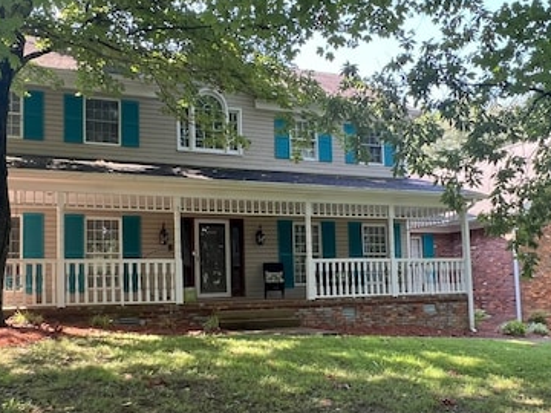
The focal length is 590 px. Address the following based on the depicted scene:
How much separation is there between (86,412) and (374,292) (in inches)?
373

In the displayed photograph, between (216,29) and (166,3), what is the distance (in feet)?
6.26

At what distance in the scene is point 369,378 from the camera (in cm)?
654

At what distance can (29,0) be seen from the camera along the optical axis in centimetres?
650

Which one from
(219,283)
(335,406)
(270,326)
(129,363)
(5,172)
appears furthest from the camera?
(219,283)

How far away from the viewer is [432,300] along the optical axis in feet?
45.5

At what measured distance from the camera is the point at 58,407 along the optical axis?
4.94m

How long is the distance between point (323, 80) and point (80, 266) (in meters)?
9.18

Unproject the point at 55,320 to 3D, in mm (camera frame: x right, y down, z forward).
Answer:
(-3814, 1980, 10199)

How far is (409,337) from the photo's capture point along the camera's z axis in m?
11.3

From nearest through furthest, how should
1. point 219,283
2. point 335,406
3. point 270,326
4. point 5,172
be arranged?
point 335,406
point 5,172
point 270,326
point 219,283

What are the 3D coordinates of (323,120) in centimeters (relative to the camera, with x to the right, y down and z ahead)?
(60, -107, 726)

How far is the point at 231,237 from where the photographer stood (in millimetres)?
14585

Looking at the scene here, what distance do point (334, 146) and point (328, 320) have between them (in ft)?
17.4

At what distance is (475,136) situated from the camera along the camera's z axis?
6.51 metres

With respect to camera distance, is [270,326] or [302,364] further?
[270,326]

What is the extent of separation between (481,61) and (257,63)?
4510 millimetres

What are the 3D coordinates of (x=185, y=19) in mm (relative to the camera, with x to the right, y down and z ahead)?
(-1224, -2563, 8022)

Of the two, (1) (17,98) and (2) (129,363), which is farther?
(1) (17,98)

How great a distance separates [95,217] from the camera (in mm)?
13233

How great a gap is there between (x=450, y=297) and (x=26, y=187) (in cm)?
975

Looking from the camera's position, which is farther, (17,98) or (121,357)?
(17,98)

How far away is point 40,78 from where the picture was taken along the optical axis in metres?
11.8
